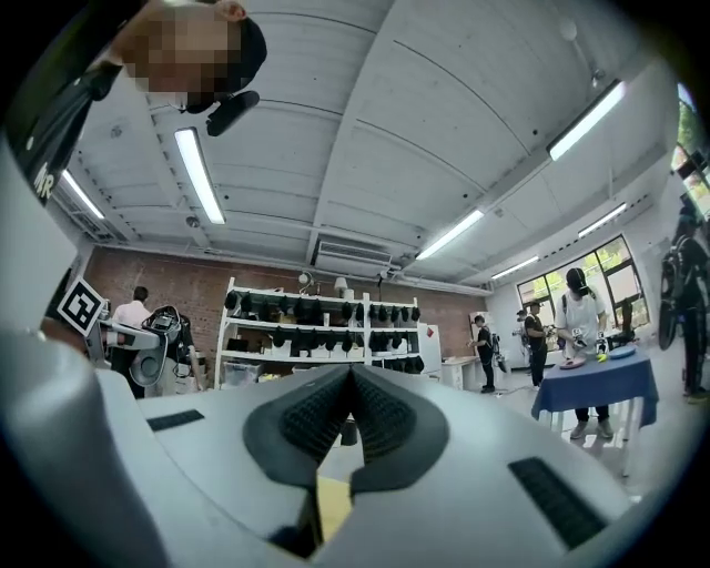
[request] In this picture, how far from the camera is the spot at pixel (303, 340)?
[reply] 7.1 ft
[request] Does the spot at pixel (216, 262) lie beyond 17 ft of the camera? Write 1 for yes and 0 for no.
[reply] 0
[request] What depth would a depth sensor at the camera report for the spot at pixel (405, 249)?
[reply] 9.8 ft
[request] What's the distance from my viewpoint to the spot at pixel (261, 214)?
[reply] 7.3 ft
[request] Judging by depth only, is the spot at pixel (338, 288) nearer to the viewer than the spot at pixel (466, 322)? Write 1 for yes and 0 for no.
[reply] 1
[request] What's the camera's distance to the spot at pixel (242, 283)?
[reply] 9.0 ft
